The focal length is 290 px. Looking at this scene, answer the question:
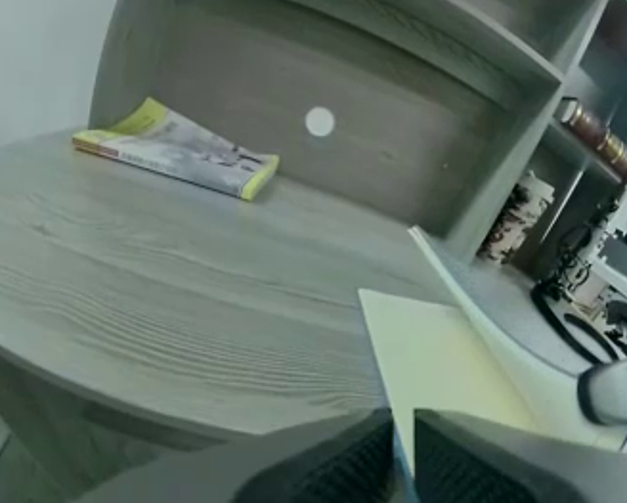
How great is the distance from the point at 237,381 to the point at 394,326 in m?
0.13

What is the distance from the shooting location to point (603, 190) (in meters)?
0.38

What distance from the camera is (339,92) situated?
46.5 cm

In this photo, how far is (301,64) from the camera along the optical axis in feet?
1.48

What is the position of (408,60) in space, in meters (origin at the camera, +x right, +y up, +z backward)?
(0.139, 0.327, -0.422)

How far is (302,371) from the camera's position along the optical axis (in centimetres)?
16.7

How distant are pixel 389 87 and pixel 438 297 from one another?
36.9 centimetres

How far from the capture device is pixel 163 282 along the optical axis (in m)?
0.20

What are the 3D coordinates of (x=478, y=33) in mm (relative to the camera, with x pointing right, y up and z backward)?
(208, 317, -308)

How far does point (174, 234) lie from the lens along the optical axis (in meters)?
0.26

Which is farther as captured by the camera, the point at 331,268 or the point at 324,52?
the point at 324,52

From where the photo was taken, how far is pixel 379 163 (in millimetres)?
509

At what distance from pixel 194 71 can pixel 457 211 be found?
1.753 feet

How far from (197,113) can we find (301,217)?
29.6 cm

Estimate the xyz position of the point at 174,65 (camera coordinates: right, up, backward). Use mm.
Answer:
(-253, 311, -460)

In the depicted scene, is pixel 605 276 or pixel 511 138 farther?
pixel 605 276

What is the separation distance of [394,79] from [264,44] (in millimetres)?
223

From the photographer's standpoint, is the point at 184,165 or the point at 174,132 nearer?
the point at 184,165

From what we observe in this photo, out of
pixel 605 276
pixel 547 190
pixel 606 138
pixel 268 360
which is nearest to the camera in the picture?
pixel 268 360

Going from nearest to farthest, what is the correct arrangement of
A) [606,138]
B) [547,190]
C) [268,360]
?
[268,360] < [606,138] < [547,190]

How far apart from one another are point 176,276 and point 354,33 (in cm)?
45.1

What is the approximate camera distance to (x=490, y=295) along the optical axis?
35.1 cm

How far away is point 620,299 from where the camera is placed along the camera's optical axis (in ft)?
5.78
